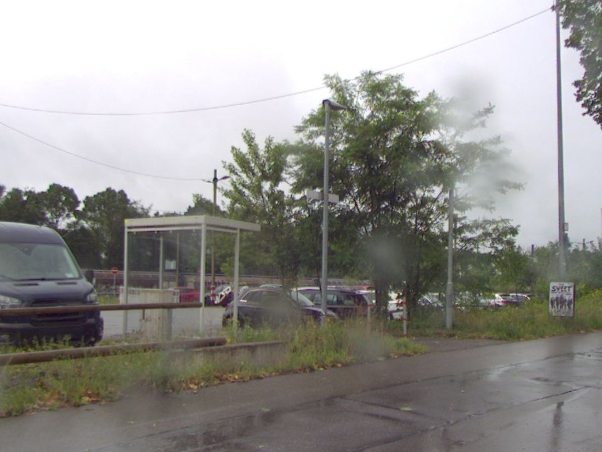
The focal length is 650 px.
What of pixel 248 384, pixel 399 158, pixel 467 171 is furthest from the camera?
pixel 467 171

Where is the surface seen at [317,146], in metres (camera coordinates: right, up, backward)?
(0.45, 2.07, -18.11)

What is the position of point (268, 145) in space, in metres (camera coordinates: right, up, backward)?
(-0.86, 2.02, -17.33)

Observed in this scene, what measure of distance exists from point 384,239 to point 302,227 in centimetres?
214

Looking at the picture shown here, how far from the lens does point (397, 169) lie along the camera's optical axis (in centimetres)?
1673

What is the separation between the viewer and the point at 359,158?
1593cm

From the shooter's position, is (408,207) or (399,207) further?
(408,207)

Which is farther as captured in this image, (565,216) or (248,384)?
(565,216)

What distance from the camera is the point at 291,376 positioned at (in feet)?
27.9

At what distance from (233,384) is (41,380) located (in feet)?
7.27

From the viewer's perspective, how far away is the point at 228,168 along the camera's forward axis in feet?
57.3

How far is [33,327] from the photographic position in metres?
10.1

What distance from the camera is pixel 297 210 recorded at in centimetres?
1759

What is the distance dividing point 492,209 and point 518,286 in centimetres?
2139

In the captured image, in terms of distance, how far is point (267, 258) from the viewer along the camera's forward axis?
1883 centimetres

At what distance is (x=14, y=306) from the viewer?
31.1 feet

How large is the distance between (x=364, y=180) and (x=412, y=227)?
225cm

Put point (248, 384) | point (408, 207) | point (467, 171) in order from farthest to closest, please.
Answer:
point (467, 171) > point (408, 207) > point (248, 384)

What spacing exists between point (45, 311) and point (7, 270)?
2.89m

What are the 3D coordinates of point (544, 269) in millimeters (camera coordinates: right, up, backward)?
(15738, -2733, -42003)

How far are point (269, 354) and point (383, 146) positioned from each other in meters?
8.17

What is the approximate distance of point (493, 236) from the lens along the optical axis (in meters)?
18.2

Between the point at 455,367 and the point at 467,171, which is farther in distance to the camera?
the point at 467,171
